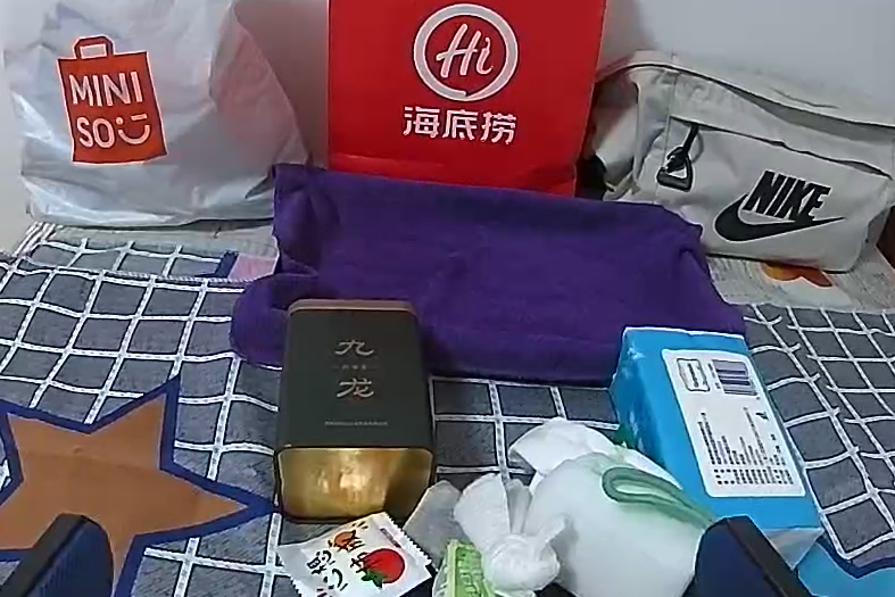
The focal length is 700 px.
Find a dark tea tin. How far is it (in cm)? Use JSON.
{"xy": [350, 409], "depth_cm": 34.7}
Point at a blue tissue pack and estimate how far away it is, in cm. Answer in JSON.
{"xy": [720, 426], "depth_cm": 36.2}
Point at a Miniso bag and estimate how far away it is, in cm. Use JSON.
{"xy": [129, 46], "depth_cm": 44.9}
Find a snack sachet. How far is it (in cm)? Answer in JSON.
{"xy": [356, 569], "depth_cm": 32.7}
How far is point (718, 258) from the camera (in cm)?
62.5
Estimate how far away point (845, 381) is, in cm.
49.4
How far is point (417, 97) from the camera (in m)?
0.568
